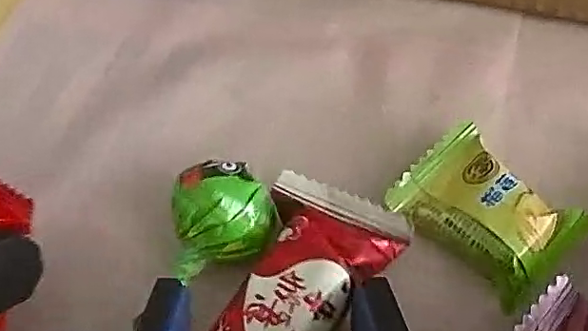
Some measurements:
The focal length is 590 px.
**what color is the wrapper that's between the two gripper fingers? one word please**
red

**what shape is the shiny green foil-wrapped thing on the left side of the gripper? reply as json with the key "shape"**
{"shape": "round"}

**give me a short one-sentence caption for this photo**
a gripper reaches toward some colorful wrapped candies scattered on a pale pinkish surface.

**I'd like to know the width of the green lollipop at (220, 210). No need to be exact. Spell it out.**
twenty-three millimetres

